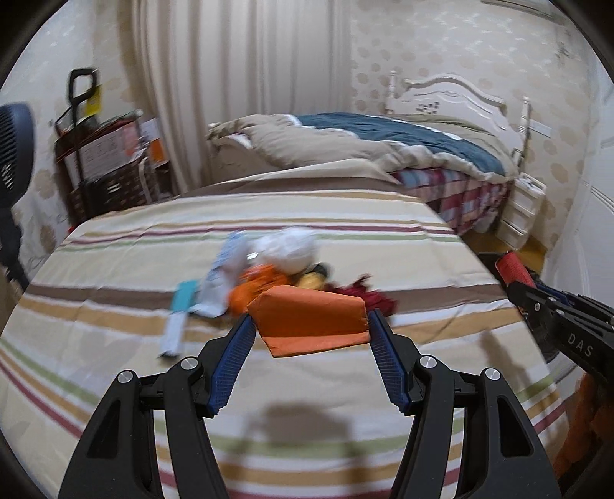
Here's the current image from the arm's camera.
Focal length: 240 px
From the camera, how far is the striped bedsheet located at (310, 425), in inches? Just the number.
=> 5.1
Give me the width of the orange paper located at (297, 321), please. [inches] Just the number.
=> 1.2
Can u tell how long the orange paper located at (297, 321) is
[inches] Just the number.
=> 2.1
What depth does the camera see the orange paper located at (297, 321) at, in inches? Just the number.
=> 4.4
